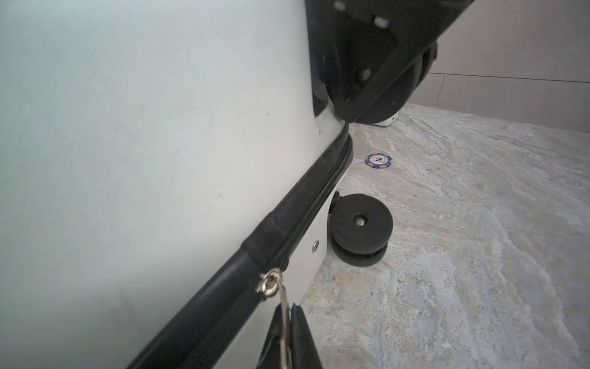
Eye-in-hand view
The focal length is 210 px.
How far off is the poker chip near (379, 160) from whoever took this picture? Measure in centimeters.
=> Roughly 34.7 cm.
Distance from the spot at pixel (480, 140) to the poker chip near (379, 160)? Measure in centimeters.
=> I get 17.1 cm.
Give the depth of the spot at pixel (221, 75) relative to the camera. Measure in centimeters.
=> 6.3 cm.
